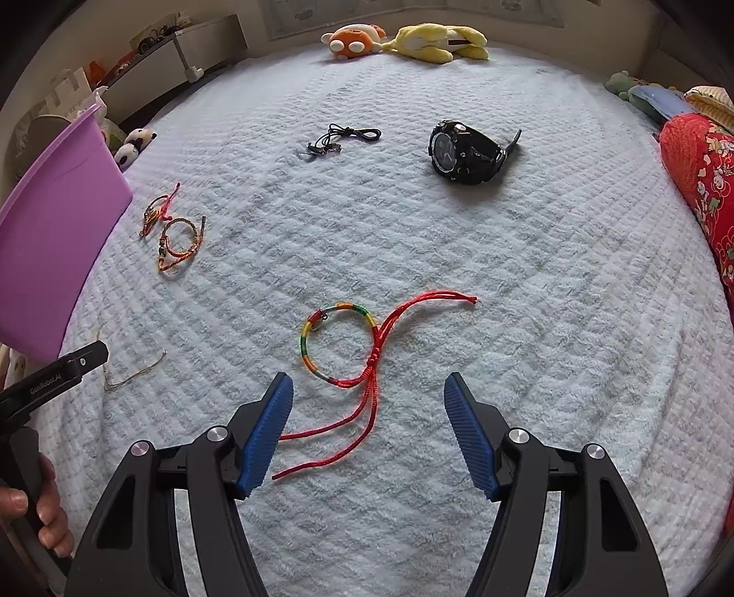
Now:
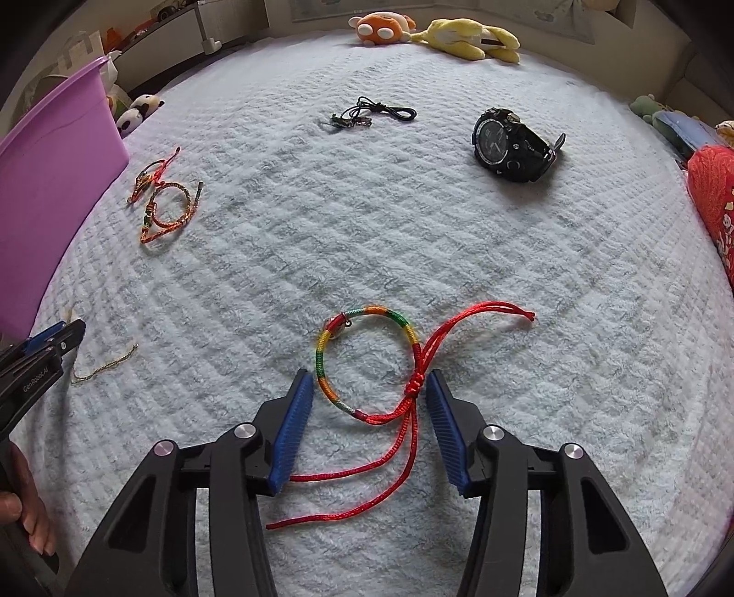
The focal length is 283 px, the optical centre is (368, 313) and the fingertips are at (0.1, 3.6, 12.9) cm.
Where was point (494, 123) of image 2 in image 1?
[444, 135]
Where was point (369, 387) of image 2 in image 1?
[343, 364]
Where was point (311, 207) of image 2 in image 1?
[294, 231]
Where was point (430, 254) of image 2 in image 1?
[387, 258]
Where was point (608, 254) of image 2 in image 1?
[558, 238]
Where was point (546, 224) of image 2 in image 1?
[493, 219]
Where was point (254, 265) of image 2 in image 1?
[254, 281]
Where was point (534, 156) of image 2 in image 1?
[482, 160]
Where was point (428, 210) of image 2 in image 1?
[386, 223]
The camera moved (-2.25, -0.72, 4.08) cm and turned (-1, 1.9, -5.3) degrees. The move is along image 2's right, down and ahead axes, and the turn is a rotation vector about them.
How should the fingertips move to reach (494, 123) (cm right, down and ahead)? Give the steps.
In image 1: (444, 135)
Lens distortion: too large to triangulate
Depth by eye ~ 16.3 cm
Right of the camera ~ 9.6 cm
Down from the camera ~ -14.4 cm
From the fingertips = (right, down, depth) - fingertips = (9.6, -14.4, 16.3) - (0.1, 3.6, 12.9) = (9.5, -18.0, 3.4) cm
If I closed now, would that point be between the fingertips? no
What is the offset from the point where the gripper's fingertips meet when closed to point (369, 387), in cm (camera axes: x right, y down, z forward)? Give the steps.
In image 1: (343, 364)
Lens distortion: small
Without the rotation = (343, 364) rotated by (1, -1.9, 5.3) degrees = (329, 356)
Disparity in x = 329 - 369 = -40 px
Pixels from centre = 329 - 368 = -39 px
Depth = (focal length * move right - pixels from centre * move ahead) / disparity = (283 * (-2.25) - (-39) * 4.08) / (-40) = (-636.75 - (-159.12)) / (-40) = -477.63 / (-40) = 11.9 cm
Right of the camera = (x - centre x) * depth / focal length = (369 - 368) * 11.9 / 283 = 0.0 cm
Down from the camera = (y - centre y) * depth / focal length = (387 - 313) * 11.9 / 283 = 3.1 cm
From the fingertips = (right, down, depth) - fingertips = (0.0, 3.1, 11.9) - (0.1, 3.6, 12.9) = (-0.1, -0.5, -1.0) cm
If I closed now, would that point be between the fingertips? yes
